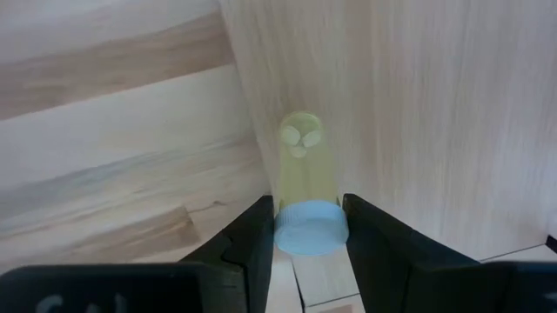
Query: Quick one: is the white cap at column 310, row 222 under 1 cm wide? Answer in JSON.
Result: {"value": false}
